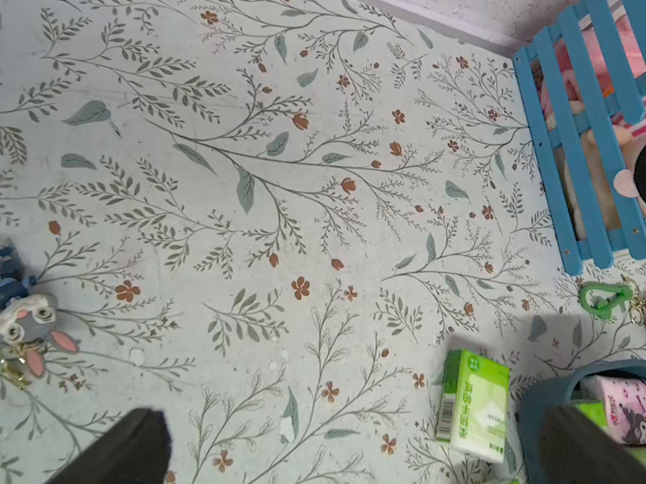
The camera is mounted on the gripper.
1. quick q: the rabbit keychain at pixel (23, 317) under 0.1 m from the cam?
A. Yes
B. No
B
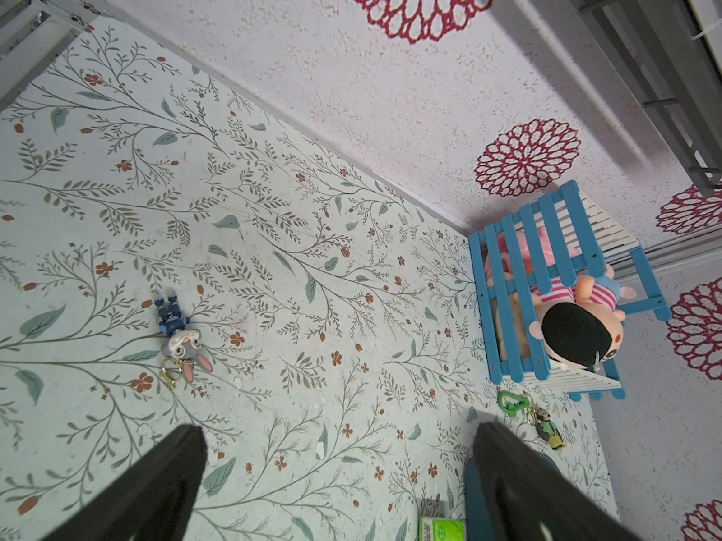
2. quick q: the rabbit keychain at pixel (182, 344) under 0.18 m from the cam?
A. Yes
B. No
B
